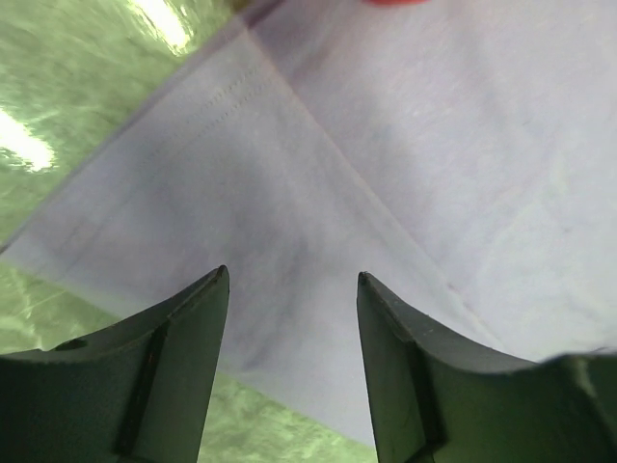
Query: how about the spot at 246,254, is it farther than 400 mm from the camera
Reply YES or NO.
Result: NO
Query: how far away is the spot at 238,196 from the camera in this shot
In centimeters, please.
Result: 17.4 cm
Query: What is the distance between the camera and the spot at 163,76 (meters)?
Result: 0.143 m
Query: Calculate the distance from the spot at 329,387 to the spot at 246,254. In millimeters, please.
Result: 119 mm
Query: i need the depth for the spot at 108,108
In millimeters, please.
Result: 140 mm
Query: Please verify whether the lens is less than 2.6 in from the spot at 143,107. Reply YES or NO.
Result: NO
